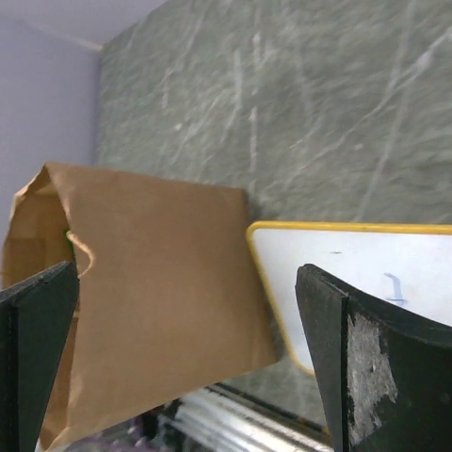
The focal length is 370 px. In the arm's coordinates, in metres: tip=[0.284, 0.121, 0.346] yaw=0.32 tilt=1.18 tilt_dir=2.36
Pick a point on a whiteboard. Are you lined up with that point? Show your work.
Whiteboard: at (433, 270)
Going straight down, the gripper lands at: (392, 261)
Error right in the picture ≈ 0.028 m
Error up in the picture ≈ -0.007 m
Picture right, in the arm's axes = (cos(yaw), sin(yaw)) = (cos(0.32), sin(0.32)) = (0.949, 0.315)
Picture up, in the arm's axes = (-sin(yaw), cos(yaw)) = (-0.315, 0.949)
Move = error right × picture right + error up × picture up = 0.028 × (0.949, 0.315) + (-0.007) × (-0.315, 0.949) = (0.029, 0.002) m
Goal = tip + move = (0.284, 0.121) + (0.029, 0.002) = (0.313, 0.123) m
Length of the move = √(0.029² + 0.002²) = 0.029 m
Lined up (within 0.02 m)? 0.029 ≥ 0.02, so no
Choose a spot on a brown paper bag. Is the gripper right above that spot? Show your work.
Brown paper bag: at (169, 322)
Going straight down, the gripper lands at: (392, 261)
Error right in the picture ≈ -0.183 m
Error up in the picture ≈ -0.064 m
Picture right, in the arm's axes = (cos(yaw), sin(yaw)) = (cos(0.32), sin(0.32)) = (0.949, 0.315)
Picture up, in the arm's axes = (-sin(yaw), cos(yaw)) = (-0.315, 0.949)
Move = error right × picture right + error up × picture up = -0.183 × (0.949, 0.315) + (-0.064) × (-0.315, 0.949) = (-0.154, -0.118) m
Goal = tip + move = (0.284, 0.121) + (-0.154, -0.118) = (0.130, 0.003) m
Length of the move = √((-0.154)² + (-0.118)²) = 0.194 m
Lined up (within 0.02 m)? 0.194 ≥ 0.02, so no
